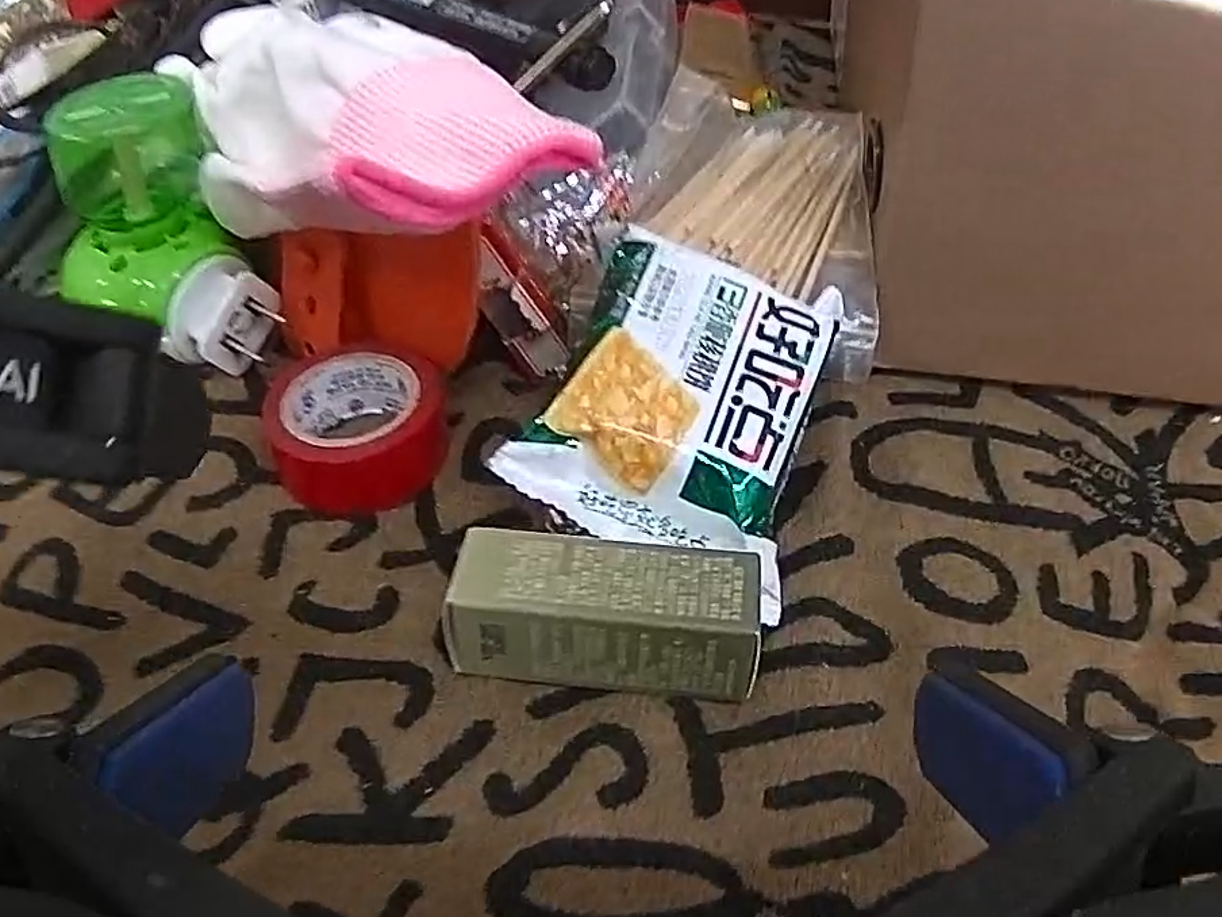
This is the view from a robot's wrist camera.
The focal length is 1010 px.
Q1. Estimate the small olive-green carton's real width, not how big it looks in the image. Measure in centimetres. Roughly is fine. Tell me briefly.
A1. About 3 centimetres.

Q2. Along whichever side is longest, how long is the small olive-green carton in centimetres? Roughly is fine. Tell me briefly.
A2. 6 centimetres or so.

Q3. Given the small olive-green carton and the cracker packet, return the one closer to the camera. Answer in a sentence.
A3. The closer one is the small olive-green carton.

